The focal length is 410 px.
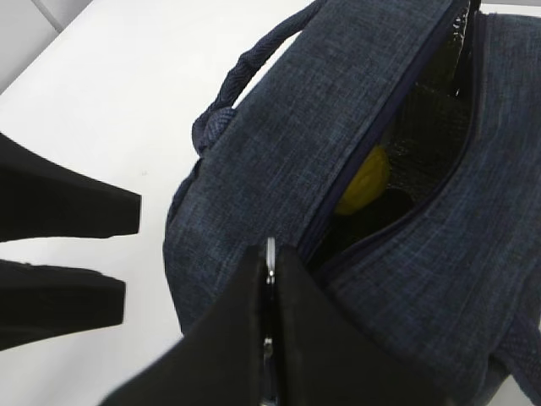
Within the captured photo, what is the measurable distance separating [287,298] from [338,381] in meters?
0.029

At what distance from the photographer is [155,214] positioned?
1.416 ft

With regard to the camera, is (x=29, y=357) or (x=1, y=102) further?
(x=1, y=102)

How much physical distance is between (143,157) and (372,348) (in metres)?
0.453

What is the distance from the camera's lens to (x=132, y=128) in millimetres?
522

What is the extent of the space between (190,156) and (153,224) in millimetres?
87

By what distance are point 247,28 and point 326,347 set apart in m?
0.544

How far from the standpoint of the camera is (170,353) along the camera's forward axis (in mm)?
70

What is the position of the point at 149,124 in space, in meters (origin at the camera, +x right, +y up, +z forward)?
(-0.153, 0.078, 0.516)

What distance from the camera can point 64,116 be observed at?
586 millimetres

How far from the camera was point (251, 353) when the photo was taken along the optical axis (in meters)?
0.069

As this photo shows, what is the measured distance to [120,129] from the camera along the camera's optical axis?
0.529m

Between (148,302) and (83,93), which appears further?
(83,93)

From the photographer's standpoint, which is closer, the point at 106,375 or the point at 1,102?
the point at 106,375

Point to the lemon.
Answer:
(366,181)

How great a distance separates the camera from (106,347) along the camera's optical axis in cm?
36.6

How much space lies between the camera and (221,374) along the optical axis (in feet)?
0.205

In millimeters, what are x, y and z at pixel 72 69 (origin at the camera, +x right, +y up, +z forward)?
(-311, 183, 650)
